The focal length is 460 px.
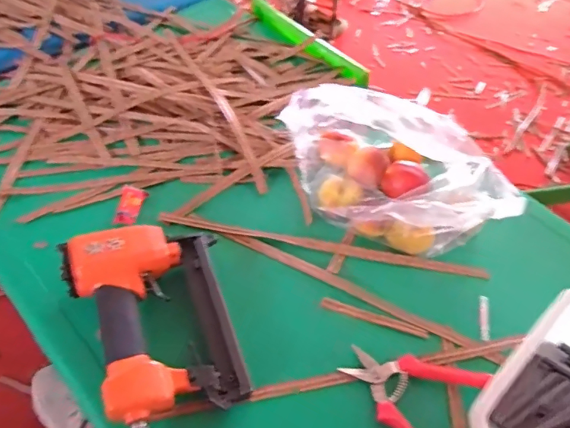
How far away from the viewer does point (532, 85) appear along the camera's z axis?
159.8 centimetres

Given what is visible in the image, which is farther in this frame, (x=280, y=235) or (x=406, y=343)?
(x=280, y=235)

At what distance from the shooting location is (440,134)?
596 mm

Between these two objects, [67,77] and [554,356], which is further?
[67,77]

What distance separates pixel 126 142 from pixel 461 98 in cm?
125.2

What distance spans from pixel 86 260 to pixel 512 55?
1.731m

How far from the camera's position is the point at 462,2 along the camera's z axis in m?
1.896

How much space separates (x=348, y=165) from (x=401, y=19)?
1442mm

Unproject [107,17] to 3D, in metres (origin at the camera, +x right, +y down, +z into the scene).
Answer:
(-0.308, -0.339, 0.799)

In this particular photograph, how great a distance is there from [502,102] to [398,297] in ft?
4.139

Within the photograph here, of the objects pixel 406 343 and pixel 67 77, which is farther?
pixel 67 77

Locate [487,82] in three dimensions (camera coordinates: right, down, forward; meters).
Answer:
(0.685, -0.443, 1.597)

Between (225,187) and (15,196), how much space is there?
10.16 inches

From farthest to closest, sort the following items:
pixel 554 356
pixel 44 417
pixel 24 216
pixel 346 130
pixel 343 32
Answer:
pixel 343 32
pixel 44 417
pixel 346 130
pixel 24 216
pixel 554 356

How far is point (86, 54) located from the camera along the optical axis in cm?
73.1

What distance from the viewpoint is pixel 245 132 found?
25.20 inches

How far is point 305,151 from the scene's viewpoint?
1.974 feet

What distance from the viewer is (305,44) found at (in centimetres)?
75.6

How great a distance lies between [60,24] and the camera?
756 millimetres

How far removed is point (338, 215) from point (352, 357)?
6.47 inches

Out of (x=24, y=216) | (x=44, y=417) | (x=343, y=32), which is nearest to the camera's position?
(x=24, y=216)

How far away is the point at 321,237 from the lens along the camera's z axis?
561mm

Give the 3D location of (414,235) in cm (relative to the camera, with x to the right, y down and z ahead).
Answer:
(15.0, 2.5, 53.9)
